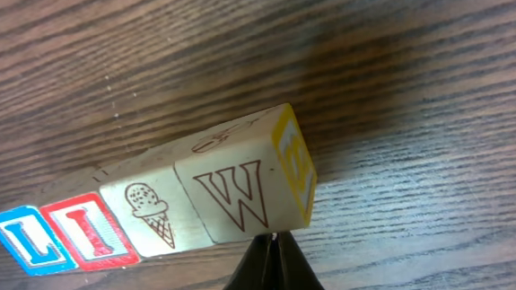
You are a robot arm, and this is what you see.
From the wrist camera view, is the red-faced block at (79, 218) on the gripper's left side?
yes
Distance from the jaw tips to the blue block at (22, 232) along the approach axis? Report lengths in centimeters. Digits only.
1.1
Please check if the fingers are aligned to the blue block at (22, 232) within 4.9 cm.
no
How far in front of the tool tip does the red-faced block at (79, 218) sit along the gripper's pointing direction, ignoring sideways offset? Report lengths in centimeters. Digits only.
0.5
